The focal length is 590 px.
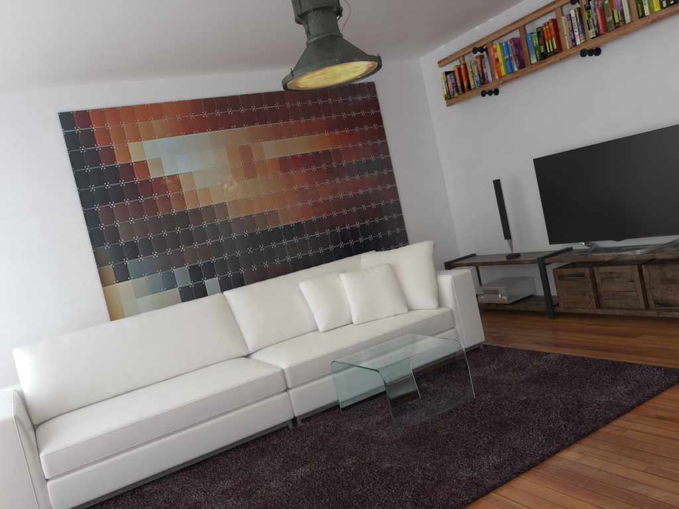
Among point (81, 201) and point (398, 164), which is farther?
point (398, 164)

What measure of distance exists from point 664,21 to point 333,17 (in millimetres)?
2205

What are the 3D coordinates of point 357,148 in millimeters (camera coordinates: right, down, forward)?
(162, -981, 5422)

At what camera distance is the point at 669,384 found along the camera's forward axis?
2.89 metres

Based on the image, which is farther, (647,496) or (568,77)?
(568,77)

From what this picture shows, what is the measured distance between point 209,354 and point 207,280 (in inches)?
41.1

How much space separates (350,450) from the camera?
2942 millimetres

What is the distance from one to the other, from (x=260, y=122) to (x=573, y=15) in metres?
2.52

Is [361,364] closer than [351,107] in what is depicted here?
Yes

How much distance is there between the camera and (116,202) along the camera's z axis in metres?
4.37

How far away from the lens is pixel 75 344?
11.5 feet

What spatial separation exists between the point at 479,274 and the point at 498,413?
115 inches

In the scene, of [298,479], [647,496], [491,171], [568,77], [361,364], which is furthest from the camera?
[491,171]

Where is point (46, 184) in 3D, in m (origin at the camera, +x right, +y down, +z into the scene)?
(-2.07, -0.49, 4.16)

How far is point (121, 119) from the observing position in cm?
441

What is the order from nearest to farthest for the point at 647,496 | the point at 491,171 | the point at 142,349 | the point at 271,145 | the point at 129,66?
the point at 647,496 < the point at 142,349 < the point at 129,66 < the point at 271,145 < the point at 491,171

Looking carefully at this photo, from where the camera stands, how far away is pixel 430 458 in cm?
266

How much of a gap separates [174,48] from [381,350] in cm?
243

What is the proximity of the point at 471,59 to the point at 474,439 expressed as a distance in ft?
12.0

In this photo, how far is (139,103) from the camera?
4495 millimetres

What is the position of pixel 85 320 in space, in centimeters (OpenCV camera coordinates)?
(-183, 48, 424)

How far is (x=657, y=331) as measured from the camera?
3782 millimetres

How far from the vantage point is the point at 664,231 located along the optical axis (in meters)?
3.90
